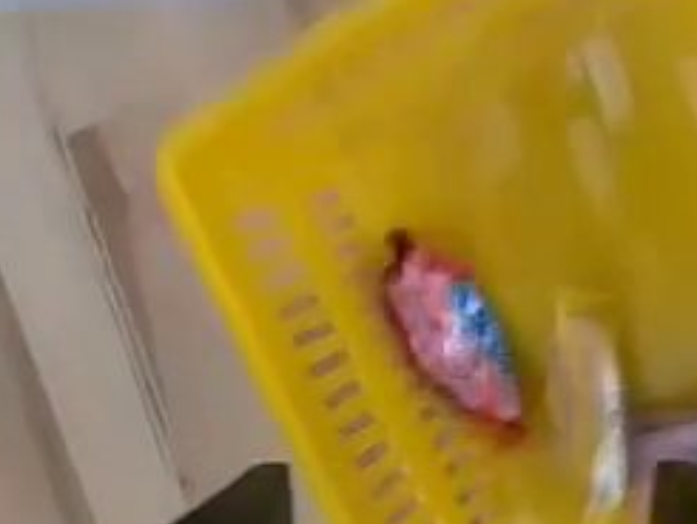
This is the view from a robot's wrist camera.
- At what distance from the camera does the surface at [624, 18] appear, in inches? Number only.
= 7.4
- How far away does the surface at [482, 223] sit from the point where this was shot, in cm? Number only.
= 21.3
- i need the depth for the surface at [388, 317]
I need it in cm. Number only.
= 21.3
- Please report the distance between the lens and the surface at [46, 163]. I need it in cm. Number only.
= 27.7
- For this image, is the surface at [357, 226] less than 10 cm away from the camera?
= no
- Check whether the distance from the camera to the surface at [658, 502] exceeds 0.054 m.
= yes
